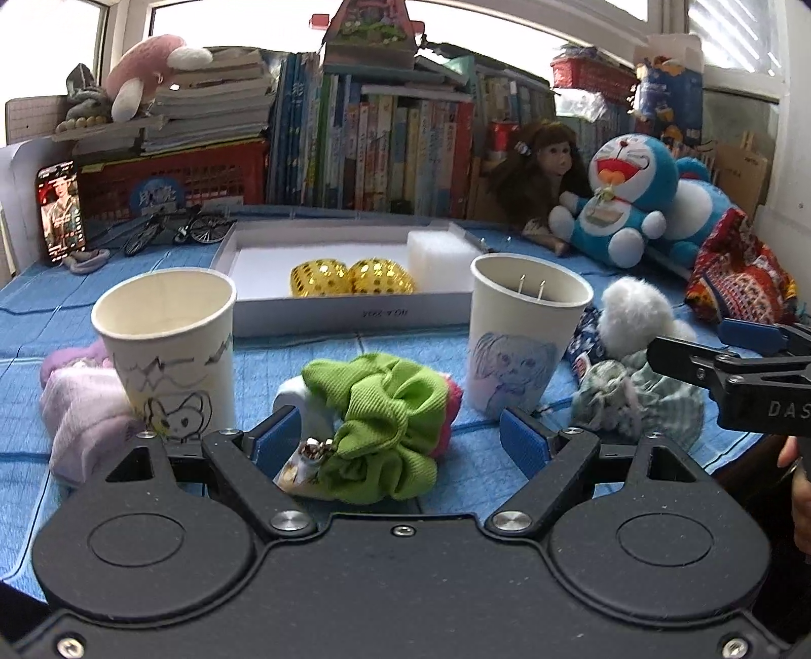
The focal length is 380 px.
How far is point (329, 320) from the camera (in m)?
0.29
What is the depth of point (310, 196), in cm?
60.9
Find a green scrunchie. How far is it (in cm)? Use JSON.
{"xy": [390, 401], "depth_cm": 16.4}
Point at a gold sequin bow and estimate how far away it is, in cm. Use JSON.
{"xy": [322, 278], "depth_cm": 30.9}
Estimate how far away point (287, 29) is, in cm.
60.2
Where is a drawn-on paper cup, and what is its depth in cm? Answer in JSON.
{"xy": [167, 353], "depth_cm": 13.3}
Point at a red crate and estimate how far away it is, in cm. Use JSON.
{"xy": [587, 74], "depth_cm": 64.4}
